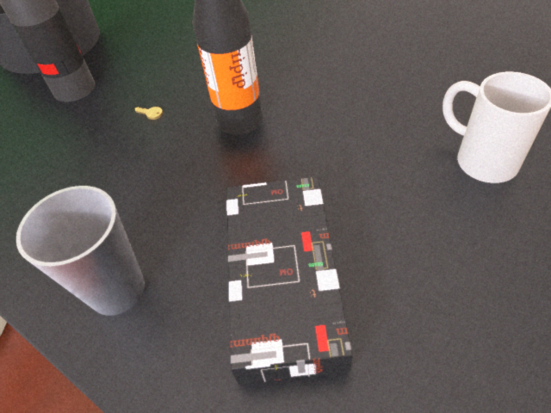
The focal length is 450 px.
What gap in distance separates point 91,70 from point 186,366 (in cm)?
49.0

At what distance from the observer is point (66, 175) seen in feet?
1.799

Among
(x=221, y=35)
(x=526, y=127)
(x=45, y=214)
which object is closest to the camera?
(x=45, y=214)

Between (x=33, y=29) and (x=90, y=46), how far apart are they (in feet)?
0.553

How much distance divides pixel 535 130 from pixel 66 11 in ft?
2.067

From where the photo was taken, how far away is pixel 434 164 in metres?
0.509

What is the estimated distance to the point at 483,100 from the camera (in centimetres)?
43.1

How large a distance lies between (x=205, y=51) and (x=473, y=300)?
0.363 metres

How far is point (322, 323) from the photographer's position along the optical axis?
36.4cm

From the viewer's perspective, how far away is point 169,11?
77.1 centimetres

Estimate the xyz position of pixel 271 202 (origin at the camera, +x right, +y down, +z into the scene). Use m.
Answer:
(-0.004, -0.004, 0.445)

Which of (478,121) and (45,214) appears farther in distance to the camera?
(478,121)

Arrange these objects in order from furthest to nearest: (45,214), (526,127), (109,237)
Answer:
1. (526,127)
2. (45,214)
3. (109,237)

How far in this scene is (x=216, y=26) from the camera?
45.4 cm

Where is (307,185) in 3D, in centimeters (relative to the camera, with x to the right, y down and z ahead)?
(3.2, -2.1, 45.4)

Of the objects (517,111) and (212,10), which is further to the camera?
(517,111)

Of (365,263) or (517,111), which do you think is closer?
(365,263)

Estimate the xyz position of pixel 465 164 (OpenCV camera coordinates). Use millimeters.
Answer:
(207, -46, 493)

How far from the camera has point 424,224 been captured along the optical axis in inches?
18.15

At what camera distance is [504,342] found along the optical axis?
0.381m

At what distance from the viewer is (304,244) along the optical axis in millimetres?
411

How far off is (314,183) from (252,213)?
7.0 cm

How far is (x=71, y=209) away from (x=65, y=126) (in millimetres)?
262
